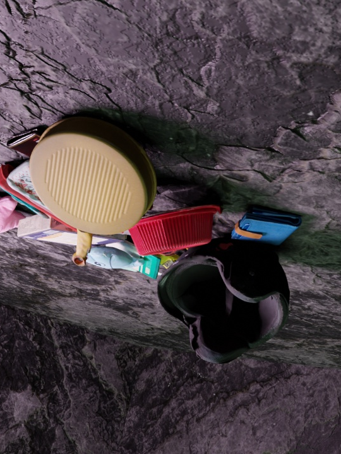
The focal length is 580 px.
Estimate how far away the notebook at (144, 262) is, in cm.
146.4
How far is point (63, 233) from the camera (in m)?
1.270
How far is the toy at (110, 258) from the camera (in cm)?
138.0
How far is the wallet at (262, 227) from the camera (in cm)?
108.3
